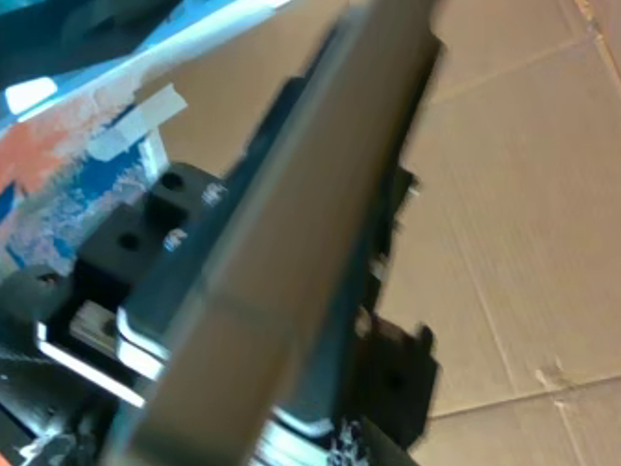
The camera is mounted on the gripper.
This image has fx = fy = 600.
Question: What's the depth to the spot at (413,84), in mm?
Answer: 107 millimetres.

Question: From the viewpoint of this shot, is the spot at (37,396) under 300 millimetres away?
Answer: Yes.

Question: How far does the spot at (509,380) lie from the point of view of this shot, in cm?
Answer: 75.7 centimetres.

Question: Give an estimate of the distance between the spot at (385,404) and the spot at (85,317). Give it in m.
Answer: 0.081 metres.

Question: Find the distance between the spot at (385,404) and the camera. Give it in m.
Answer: 0.161 metres.

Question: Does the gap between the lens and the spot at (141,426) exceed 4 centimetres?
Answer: Yes.

